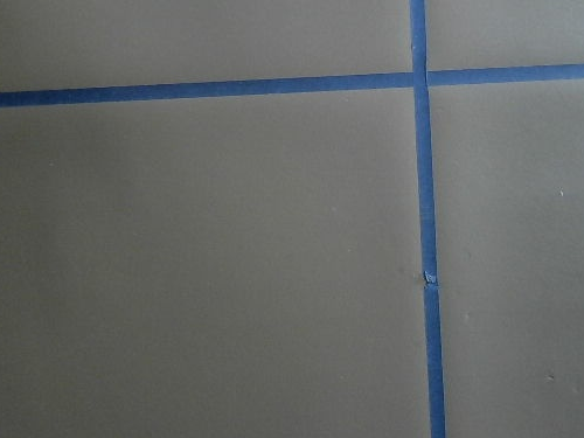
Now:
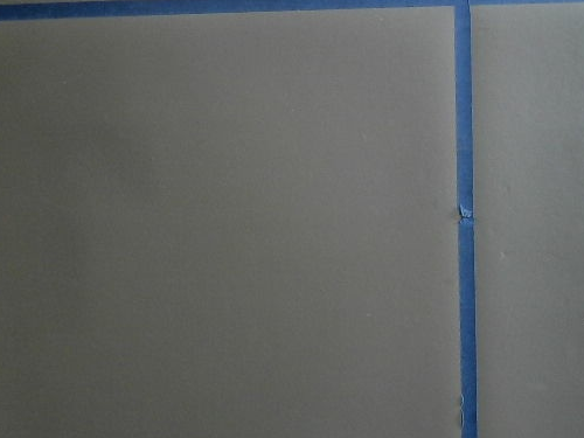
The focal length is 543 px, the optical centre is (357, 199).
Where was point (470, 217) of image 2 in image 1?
[434, 282]
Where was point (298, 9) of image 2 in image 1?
[269, 93]
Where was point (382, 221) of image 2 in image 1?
[352, 287]
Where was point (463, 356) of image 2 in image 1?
[432, 415]
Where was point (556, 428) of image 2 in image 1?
out of view
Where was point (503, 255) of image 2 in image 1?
[467, 317]
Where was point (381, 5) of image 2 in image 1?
[346, 87]
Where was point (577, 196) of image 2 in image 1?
[534, 260]
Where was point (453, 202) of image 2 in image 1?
[419, 268]
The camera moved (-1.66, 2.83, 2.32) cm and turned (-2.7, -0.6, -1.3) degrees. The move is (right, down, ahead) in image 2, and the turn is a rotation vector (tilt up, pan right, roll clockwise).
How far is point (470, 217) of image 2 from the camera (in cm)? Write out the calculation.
Match in image 1: (434, 282)
Lens distortion: small
Without the rotation = (434, 282) rotated by (2.7, 0.6, 1.3) degrees = (438, 258)
Disparity in y = 258 − 217 = 41 px
Pixels from centre = 258 − 199 = 59 px
Depth = (focal length × move down − pixels from centre × move ahead) ÷ disparity = (543 × 2.83 − 59 × 2.32) ÷ 41 = (1536.69 − 136.88) ÷ 41 = 1399.81 ÷ 41 = 34.1 cm
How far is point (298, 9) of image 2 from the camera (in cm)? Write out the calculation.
Match in image 1: (269, 93)
Lens distortion: small
Without the rotation = (269, 93) rotated by (2.7, 0.6, 1.3) degrees = (277, 64)
Disparity in y = 64 − 9 = 55 px
Pixels from centre = 64 − 199 = -135 px
Depth = (focal length × move down − pixels from centre × move ahead) ÷ disparity = (543 × 2.83 − (-135) × 2.32) ÷ 55 = (1536.69 − (-313.2)) ÷ 55 = 1849.89 ÷ 55 = 33.6 cm
